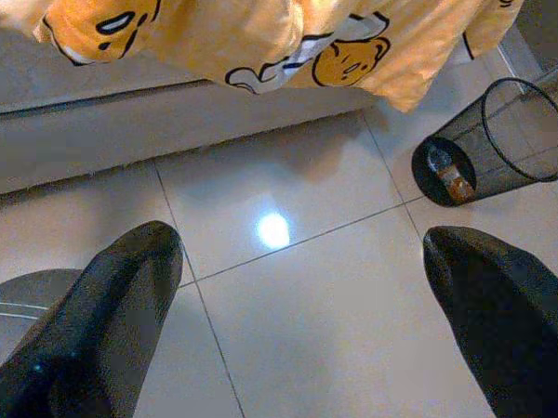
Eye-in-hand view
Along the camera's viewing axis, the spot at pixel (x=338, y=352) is 31.3 inches out.
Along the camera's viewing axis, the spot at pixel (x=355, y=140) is 37.9 inches out.
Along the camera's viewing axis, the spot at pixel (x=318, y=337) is 31.1 inches out.
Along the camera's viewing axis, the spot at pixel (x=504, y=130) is 36.9 inches out.
